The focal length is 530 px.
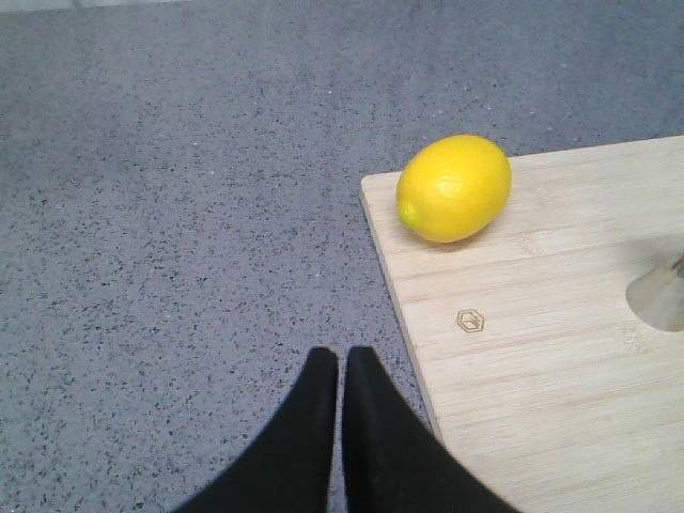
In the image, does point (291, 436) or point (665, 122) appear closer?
point (291, 436)

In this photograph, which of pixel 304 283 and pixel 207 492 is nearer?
pixel 207 492

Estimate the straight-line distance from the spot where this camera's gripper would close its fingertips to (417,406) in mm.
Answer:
211

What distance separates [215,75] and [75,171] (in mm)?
166

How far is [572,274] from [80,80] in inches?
18.32

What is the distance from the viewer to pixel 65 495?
27.7cm

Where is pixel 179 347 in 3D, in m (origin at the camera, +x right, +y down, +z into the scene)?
(-0.103, 0.071, 0.332)

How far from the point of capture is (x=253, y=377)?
320 mm

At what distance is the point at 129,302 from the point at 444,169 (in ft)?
0.731

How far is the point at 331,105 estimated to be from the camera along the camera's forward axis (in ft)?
1.621

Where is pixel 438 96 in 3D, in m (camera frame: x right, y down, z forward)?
(0.092, -0.132, 0.506)

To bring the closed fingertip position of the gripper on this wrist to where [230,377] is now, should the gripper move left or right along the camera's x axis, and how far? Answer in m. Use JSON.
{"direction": "left", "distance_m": 0.067}

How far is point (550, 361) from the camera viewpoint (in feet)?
1.021

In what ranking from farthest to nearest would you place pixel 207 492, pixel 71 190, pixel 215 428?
pixel 71 190, pixel 215 428, pixel 207 492

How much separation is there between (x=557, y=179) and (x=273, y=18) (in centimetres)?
36.0

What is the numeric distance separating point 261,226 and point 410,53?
0.897ft

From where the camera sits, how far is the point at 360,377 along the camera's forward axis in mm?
98

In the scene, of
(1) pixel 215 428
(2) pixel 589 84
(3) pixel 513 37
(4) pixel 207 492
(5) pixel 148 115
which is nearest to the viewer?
(4) pixel 207 492

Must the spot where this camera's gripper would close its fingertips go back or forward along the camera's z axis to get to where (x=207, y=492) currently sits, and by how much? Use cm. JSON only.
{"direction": "back", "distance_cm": 5.3}

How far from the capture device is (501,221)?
380mm

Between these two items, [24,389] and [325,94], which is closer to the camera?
[24,389]

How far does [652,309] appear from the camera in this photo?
326 millimetres

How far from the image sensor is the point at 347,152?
45.2 cm

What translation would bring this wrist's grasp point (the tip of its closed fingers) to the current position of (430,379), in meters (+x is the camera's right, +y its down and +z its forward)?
(0.050, 0.050, 0.186)

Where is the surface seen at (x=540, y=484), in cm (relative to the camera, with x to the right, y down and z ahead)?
(10.0, 12.6, 26.8)

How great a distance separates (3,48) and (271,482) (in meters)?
0.620

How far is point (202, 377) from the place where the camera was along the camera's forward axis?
0.319m
